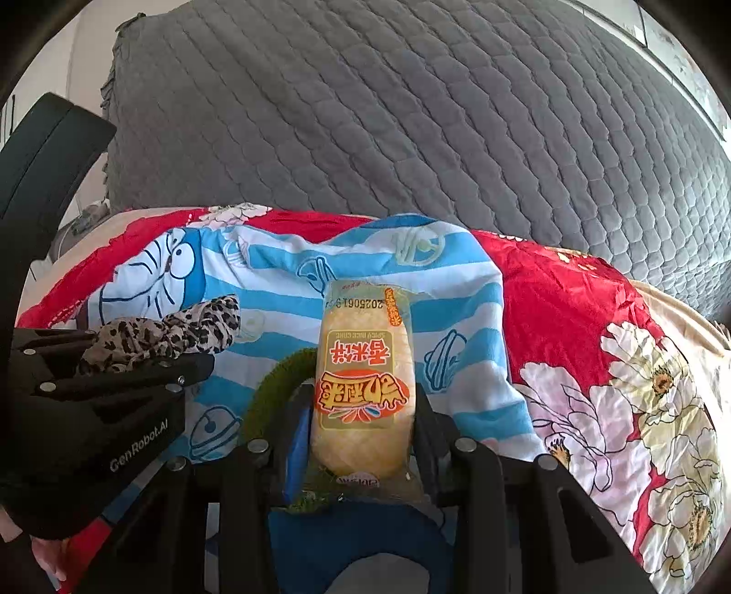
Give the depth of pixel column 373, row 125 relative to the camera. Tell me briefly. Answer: Maybe 0.341 m.
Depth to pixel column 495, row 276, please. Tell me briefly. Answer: I'd estimate 0.168 m.
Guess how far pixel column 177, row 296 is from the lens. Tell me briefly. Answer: Close to 0.211 m.
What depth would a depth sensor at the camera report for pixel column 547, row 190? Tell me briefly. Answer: About 0.340 m from the camera.
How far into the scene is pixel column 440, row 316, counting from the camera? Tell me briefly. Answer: Maybe 0.181 m.
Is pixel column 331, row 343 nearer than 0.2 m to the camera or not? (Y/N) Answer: Y
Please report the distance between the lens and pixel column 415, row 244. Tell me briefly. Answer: Approximately 0.185 m.
